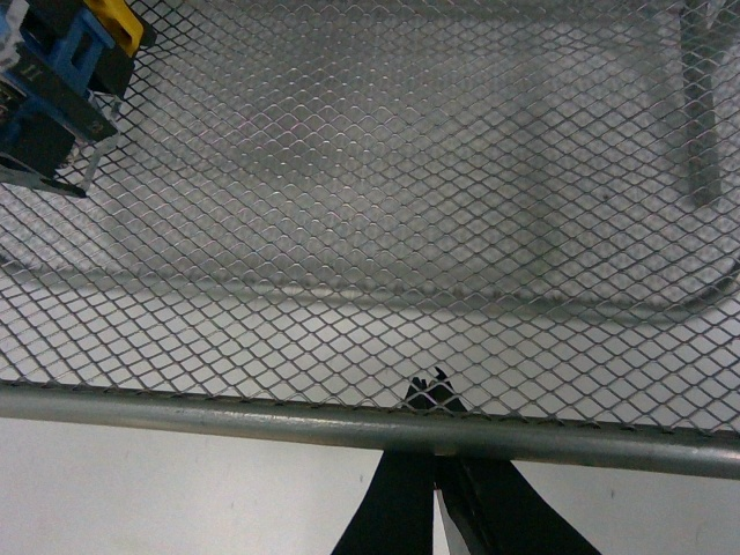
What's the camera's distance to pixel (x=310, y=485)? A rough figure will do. 16 cm
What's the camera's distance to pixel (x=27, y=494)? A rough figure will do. 17 cm
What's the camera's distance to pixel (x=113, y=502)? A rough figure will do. 17 cm
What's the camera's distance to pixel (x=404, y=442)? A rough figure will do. 7 cm
